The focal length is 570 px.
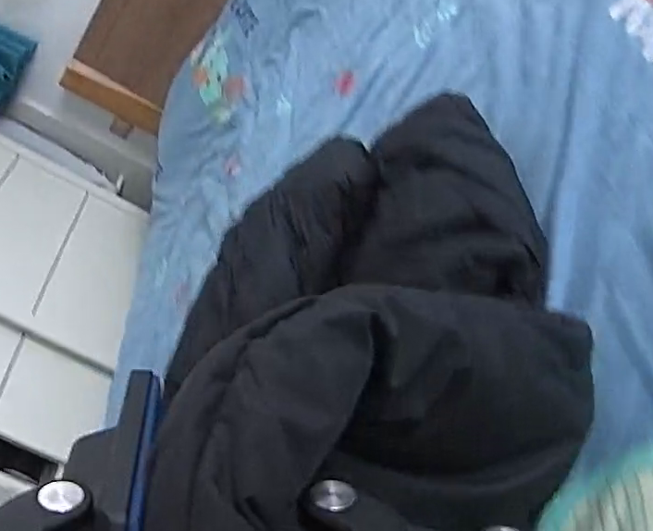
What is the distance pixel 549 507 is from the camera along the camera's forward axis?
290mm

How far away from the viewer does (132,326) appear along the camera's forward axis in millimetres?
1322

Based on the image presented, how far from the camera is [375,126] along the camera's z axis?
2.363 ft

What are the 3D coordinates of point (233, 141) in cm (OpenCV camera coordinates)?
(-21.1, -28.7, 128.7)

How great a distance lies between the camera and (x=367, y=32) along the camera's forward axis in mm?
867

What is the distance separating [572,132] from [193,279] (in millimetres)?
821

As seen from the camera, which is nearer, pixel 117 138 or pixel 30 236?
pixel 30 236

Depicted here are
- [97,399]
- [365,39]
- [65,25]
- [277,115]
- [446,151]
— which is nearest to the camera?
[446,151]

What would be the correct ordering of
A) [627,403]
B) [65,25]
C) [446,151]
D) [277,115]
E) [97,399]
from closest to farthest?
1. [627,403]
2. [446,151]
3. [277,115]
4. [97,399]
5. [65,25]

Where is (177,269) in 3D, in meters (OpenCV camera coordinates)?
(-0.322, 0.010, 1.209)

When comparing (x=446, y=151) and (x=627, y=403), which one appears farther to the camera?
(x=446, y=151)

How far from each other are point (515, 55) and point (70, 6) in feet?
5.81

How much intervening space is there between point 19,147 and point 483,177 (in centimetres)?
194.3

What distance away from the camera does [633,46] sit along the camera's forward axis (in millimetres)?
375

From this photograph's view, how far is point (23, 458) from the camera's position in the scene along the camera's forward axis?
1.30 m

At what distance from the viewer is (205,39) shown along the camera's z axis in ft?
5.42

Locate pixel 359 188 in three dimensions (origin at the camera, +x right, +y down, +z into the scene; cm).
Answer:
(2.7, -6.2, 46.2)

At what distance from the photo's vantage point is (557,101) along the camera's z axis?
440 mm

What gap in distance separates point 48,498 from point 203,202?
1.22 meters

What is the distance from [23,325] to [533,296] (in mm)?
1484

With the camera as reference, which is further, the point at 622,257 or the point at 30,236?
the point at 30,236

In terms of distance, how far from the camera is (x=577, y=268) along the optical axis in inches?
14.13

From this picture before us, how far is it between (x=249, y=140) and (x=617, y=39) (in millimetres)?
895
